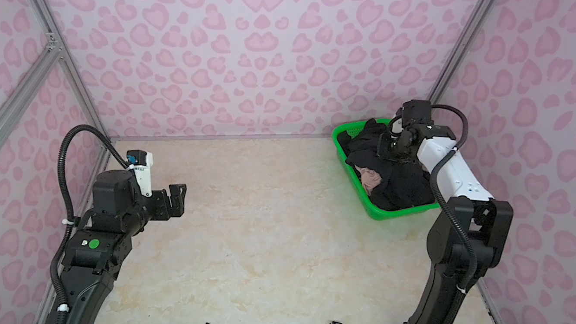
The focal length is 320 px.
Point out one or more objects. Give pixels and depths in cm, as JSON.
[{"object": "green plastic laundry basket", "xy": [352, 129], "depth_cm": 114.3}]
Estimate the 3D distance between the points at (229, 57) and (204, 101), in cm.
19.3
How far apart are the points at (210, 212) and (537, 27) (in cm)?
95.8
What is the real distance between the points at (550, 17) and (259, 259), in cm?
89.5
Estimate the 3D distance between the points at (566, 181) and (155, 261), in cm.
100.2
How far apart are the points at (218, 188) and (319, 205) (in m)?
0.334
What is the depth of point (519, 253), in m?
0.819
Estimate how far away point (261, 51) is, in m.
1.005
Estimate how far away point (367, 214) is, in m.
1.014
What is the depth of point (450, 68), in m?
1.013
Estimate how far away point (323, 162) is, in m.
1.160
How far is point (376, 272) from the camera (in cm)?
90.1
